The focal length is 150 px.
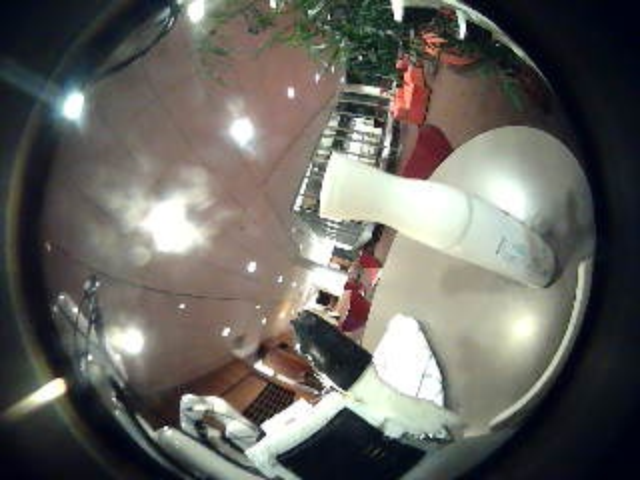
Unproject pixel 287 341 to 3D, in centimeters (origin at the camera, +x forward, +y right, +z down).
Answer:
(565.2, -129.3, 447.9)

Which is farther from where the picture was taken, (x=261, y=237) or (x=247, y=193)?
(x=261, y=237)

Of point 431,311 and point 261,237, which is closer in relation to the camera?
point 431,311

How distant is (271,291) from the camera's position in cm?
474.4

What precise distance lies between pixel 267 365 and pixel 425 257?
253.66 inches

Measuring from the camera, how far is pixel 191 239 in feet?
6.594

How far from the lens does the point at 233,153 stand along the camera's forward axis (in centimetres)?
230.7

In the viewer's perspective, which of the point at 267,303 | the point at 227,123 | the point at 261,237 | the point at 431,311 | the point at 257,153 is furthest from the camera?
the point at 267,303

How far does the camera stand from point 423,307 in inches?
12.47

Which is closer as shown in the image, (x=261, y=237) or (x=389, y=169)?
(x=261, y=237)

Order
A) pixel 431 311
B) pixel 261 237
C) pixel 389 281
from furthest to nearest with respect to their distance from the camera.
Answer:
1. pixel 261 237
2. pixel 389 281
3. pixel 431 311

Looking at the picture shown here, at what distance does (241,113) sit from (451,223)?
3376 millimetres

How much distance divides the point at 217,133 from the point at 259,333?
5.746 metres

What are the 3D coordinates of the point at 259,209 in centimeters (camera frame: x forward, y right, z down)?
(338.2, -135.4, -63.8)

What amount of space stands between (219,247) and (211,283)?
749mm

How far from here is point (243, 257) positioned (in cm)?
326.5

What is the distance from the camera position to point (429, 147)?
563 mm

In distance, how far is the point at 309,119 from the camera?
161.92 inches

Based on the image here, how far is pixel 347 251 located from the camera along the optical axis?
6005 mm

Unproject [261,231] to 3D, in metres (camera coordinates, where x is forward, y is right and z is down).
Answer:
(3.663, -1.401, -0.135)

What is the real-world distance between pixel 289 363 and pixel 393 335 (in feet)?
19.917

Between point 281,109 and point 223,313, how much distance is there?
5.040 metres

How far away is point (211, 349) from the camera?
2612 millimetres
